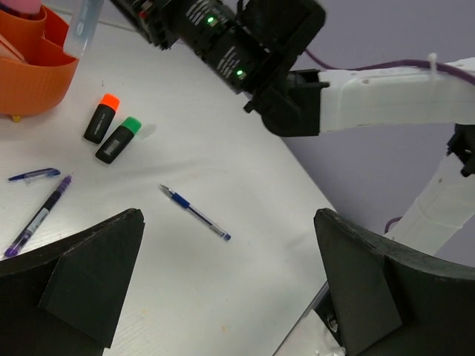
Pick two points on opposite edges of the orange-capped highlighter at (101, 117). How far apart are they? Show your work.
True size ≈ 2.5 cm
Endpoints: (94, 114), (110, 122)
Apparent size = √((110 - 94)² + (122 - 114)²) = 18 px
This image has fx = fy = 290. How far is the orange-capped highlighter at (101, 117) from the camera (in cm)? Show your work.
Depth = focal length · true size / apparent size = 290 · 2.5 / 18 = 40.3 cm
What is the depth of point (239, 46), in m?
0.294
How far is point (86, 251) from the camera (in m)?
0.096
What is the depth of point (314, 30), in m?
0.278
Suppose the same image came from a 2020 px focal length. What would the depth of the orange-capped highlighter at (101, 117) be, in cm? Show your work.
Depth = focal length · true size / apparent size = 2020 · 2.5 / 18 = 280.6 cm
